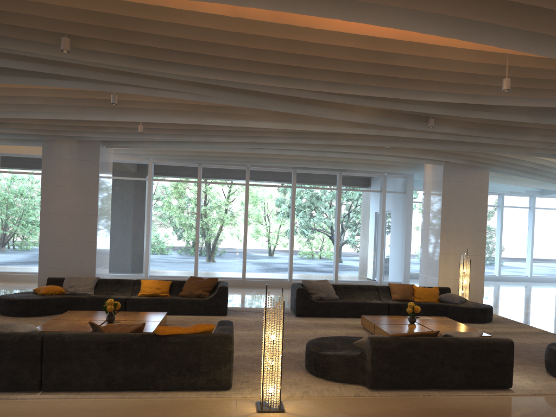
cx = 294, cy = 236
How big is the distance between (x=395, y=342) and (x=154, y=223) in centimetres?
1018

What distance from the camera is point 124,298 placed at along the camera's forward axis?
9.02m

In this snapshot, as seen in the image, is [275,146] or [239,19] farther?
[275,146]

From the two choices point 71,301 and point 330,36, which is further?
point 71,301

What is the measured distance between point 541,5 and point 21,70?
19.9ft

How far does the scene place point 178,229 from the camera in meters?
14.0

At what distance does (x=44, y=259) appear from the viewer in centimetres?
1097

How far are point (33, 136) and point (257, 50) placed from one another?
739 centimetres

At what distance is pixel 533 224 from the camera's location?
19.4 metres

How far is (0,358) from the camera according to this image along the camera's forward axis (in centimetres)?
469

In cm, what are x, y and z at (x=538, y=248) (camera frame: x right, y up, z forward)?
(997, -50, 1969)

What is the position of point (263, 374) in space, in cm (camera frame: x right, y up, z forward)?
(-29, -130, 454)

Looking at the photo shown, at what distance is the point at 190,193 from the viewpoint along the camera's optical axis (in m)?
14.0

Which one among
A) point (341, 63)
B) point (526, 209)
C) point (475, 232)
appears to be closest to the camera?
point (341, 63)

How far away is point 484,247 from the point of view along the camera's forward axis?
12408mm

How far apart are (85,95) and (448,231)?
8.82 metres

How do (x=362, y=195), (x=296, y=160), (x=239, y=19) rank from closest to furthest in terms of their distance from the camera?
(x=239, y=19)
(x=296, y=160)
(x=362, y=195)

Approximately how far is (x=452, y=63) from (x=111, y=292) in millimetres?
7338

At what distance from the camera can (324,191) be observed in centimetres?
1453

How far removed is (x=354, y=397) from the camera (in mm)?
5020

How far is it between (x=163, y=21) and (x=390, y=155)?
750cm

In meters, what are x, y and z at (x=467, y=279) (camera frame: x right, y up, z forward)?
(4.02, -1.01, 11.19)

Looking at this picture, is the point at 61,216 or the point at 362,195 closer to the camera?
the point at 61,216
